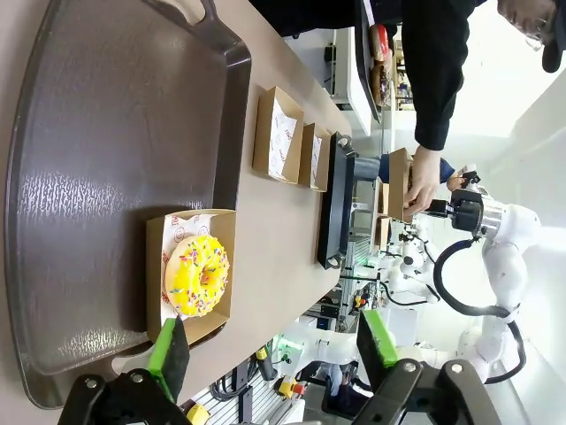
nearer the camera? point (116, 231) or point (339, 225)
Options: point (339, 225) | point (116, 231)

point (116, 231)

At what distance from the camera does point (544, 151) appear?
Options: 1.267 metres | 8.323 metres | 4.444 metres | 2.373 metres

2.373 metres

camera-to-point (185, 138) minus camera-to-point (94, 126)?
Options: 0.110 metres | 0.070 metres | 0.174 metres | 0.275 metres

0.110 metres

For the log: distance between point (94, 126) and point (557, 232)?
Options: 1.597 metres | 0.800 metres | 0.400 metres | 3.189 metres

3.189 metres

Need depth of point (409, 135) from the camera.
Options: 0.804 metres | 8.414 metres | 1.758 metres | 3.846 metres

3.846 metres

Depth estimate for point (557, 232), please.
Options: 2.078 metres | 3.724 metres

2.078 metres

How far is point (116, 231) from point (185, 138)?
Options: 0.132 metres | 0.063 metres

0.132 metres

